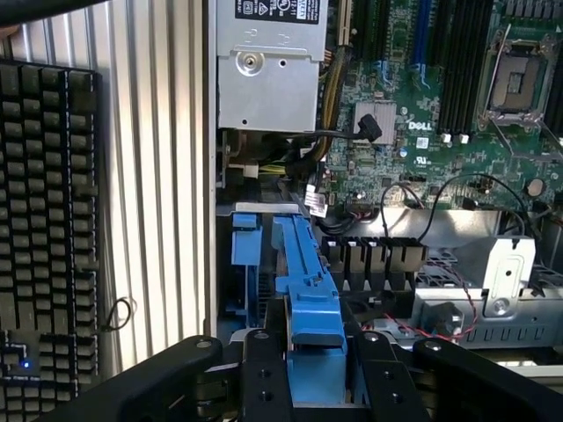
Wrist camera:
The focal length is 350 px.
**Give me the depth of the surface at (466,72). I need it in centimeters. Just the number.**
36.8

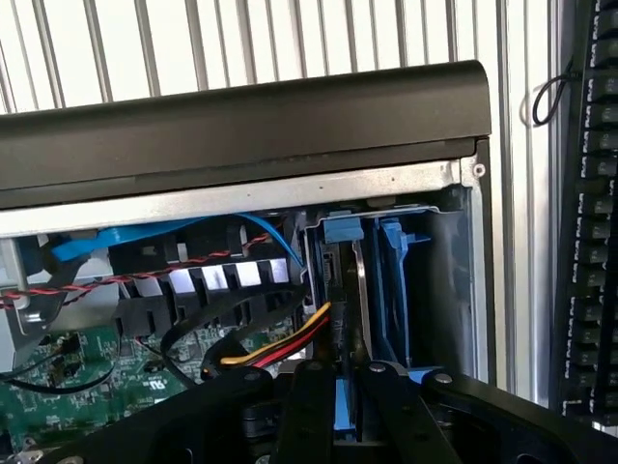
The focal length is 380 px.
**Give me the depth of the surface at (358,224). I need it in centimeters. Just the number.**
16.5

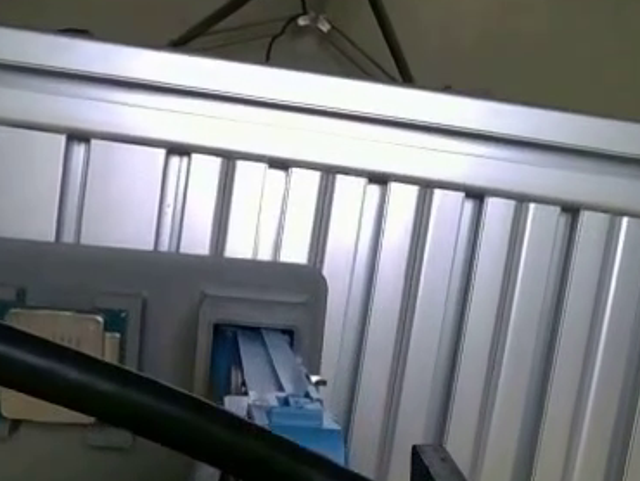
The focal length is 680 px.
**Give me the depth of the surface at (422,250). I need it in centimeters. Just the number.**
28.1

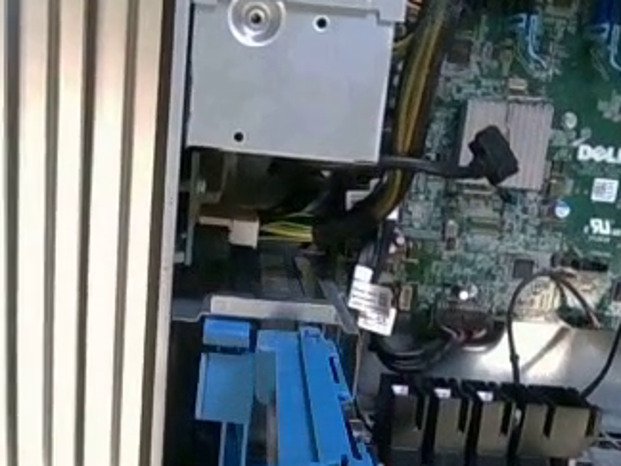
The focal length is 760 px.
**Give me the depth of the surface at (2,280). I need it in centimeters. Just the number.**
41.6

